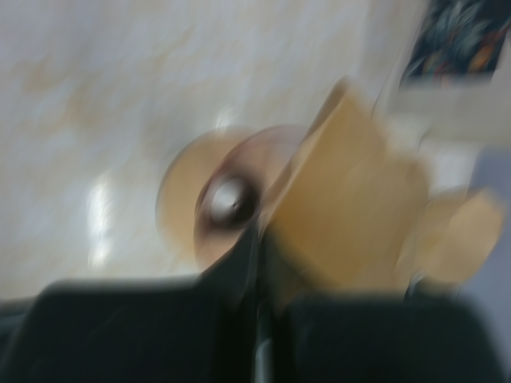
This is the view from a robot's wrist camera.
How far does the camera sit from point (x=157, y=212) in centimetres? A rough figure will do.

39

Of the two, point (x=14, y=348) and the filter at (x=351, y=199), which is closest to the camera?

point (x=14, y=348)

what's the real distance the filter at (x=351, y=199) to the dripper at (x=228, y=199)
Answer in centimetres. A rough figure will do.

14

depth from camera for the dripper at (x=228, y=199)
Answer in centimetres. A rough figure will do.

27

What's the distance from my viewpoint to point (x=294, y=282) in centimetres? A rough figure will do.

8

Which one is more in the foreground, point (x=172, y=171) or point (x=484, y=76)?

point (x=172, y=171)

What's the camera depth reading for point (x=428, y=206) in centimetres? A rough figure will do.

29

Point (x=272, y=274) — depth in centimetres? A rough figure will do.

9

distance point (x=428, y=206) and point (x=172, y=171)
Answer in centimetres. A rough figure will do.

23

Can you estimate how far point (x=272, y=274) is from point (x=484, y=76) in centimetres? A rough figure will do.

44

